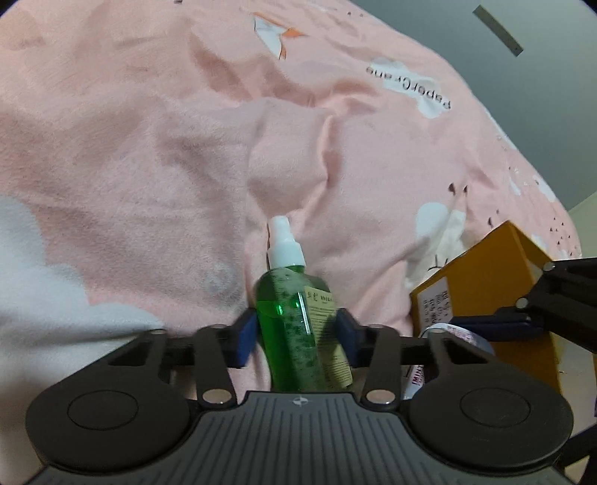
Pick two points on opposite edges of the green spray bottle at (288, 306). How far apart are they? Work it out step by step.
Real size ≈ 4.0 cm
Edges: (257, 314), (331, 296)
Apparent size = √((331 - 257)² + (314 - 296)²) = 76 px
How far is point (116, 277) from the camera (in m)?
0.094
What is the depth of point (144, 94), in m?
0.102
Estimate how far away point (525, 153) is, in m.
1.526
